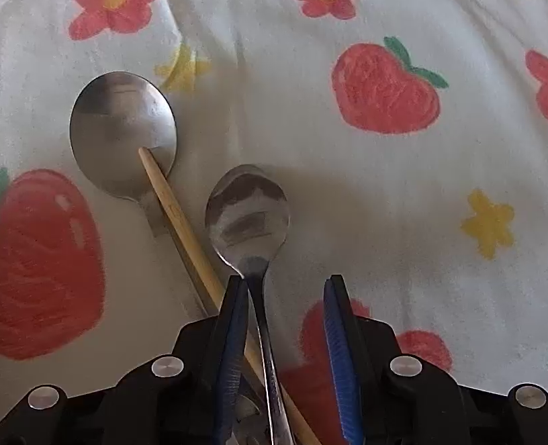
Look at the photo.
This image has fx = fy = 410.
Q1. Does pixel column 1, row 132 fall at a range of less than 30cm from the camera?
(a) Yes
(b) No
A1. a

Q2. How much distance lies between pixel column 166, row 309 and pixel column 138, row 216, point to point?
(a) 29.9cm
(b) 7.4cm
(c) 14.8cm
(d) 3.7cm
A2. d

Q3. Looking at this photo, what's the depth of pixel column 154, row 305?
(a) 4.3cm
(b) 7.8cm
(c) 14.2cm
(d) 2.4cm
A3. c

